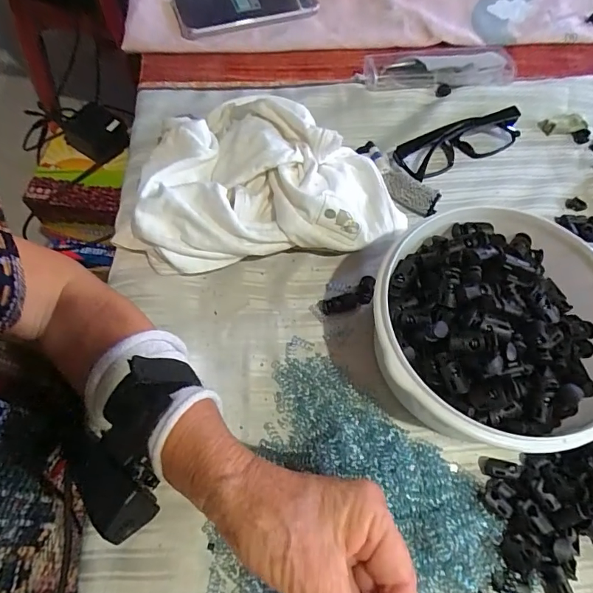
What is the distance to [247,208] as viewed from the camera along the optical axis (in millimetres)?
339

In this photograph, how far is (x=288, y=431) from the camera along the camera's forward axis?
0.302m

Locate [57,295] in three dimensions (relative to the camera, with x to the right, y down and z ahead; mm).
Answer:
(-158, -1, 282)

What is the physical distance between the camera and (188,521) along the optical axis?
0.272m

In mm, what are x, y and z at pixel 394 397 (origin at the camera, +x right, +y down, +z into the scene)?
(72, 74, 313)

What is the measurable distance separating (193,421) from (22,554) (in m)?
0.156

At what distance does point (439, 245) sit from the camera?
0.304 m

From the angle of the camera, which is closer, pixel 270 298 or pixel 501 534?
pixel 501 534

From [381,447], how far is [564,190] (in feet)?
1.018

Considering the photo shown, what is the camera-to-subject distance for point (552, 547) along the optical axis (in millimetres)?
266

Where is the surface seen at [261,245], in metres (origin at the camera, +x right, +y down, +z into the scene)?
(-0.027, -0.040, 0.334)

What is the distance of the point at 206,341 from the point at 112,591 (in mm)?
166

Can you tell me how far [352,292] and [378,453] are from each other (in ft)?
0.419

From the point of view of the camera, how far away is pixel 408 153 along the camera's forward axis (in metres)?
0.408

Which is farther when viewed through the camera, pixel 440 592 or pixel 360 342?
pixel 360 342

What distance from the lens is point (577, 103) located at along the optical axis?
17.93 inches

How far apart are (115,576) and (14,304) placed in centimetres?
17.7

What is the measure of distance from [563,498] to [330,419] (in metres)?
0.153

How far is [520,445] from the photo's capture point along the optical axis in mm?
234

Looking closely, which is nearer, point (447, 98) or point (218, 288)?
point (218, 288)

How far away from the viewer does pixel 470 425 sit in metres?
0.239

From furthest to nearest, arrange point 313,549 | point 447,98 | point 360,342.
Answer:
point 447,98
point 360,342
point 313,549

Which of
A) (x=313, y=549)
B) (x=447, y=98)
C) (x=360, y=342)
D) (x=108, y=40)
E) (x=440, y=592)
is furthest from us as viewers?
(x=108, y=40)
